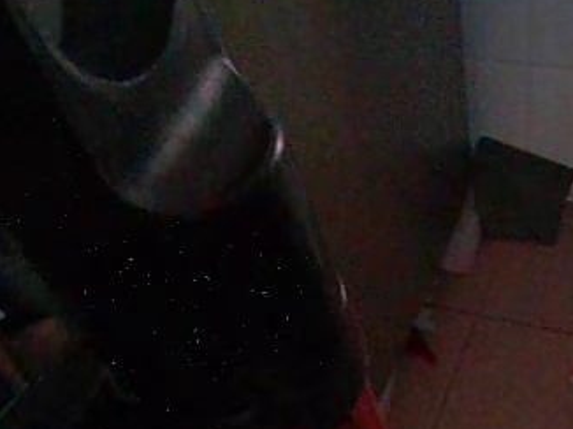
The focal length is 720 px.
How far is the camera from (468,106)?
1.162 meters

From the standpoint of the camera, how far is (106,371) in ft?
0.243

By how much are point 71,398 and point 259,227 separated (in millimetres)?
27

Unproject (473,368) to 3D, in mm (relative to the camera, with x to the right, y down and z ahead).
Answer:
(258, 212, 963)

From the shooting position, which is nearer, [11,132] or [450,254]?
[11,132]

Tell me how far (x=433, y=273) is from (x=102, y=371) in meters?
0.963

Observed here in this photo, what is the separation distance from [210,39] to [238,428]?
0.118ft

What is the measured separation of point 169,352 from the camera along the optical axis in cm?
6.3

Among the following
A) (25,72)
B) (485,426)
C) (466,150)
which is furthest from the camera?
(466,150)

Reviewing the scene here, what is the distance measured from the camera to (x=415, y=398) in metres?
0.950

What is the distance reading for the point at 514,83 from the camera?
1.091 meters

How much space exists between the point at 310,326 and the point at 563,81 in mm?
1080

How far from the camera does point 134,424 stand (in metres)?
0.077

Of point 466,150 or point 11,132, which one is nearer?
point 11,132

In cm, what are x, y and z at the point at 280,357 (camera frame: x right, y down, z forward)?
(-0.1, 1.3, 6.7)

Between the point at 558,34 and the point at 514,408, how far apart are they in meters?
0.530

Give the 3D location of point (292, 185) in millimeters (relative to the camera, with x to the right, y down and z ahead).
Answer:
(1, -3, 71)

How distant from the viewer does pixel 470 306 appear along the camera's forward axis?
1048mm

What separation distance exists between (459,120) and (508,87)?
12.2cm

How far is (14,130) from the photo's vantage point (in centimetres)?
5.8

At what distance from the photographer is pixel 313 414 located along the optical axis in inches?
2.79

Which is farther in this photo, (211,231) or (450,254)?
(450,254)

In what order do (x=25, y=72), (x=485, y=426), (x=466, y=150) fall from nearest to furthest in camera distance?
(x=25, y=72) < (x=485, y=426) < (x=466, y=150)
